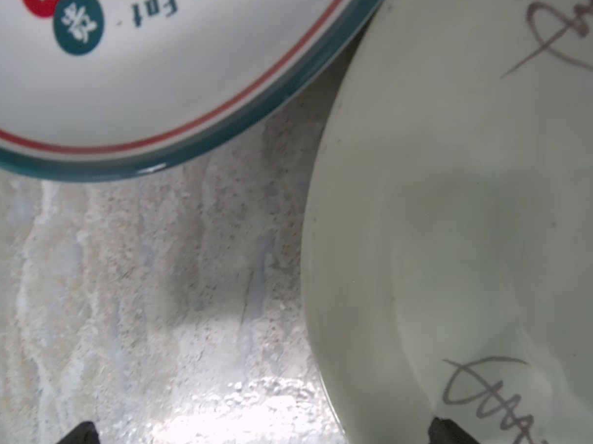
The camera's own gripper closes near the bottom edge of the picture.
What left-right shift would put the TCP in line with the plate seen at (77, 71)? To be in line with the plate seen at (77, 71), the fingertips should slide 0.058 metres to the left.
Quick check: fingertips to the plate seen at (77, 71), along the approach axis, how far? Projected onto the approach axis, the distance from the fingertips to the plate seen at (77, 71) comes to 0.058 metres.
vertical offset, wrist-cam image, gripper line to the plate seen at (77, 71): In the gripper frame, the vertical correction needed to align with the plate seen at (77, 71) is 0.088 metres up.
